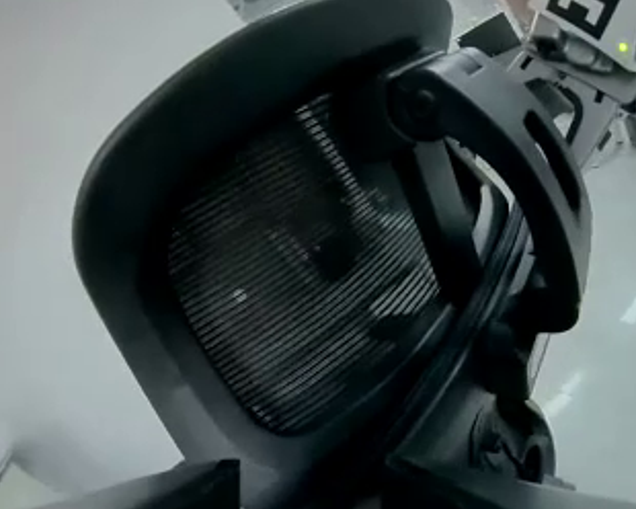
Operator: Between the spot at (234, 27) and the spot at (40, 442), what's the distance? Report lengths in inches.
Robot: ~76.3 in
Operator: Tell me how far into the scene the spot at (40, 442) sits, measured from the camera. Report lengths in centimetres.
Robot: ~96.1 cm
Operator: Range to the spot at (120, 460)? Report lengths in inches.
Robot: ~42.7 in
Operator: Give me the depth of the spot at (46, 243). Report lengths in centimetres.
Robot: ~92.7 cm
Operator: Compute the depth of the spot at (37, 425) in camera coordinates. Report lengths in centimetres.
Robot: ~95.5 cm
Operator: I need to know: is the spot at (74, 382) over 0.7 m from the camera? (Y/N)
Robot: Y
